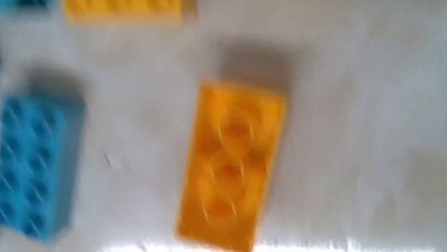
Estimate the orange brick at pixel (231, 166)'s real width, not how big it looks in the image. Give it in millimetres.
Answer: 31
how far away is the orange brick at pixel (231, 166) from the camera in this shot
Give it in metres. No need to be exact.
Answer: 0.19
